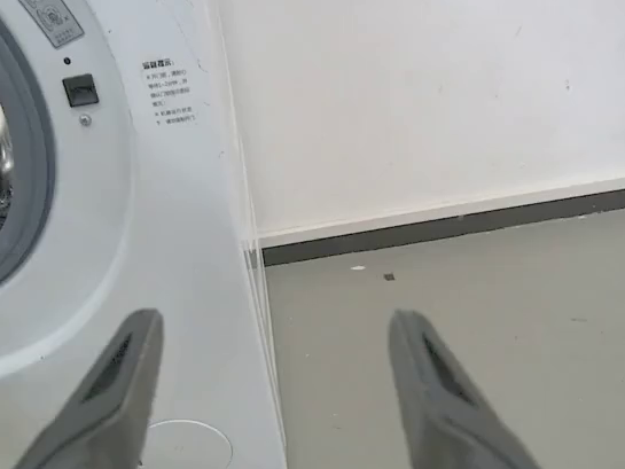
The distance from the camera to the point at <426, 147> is 998 millimetres.
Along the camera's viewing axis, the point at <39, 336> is 507 millimetres out.
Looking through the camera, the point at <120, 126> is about 434 millimetres away.
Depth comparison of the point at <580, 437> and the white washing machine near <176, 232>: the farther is the point at <580, 437>.
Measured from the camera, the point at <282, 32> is 887 millimetres away.
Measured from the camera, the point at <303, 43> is 897 millimetres away.
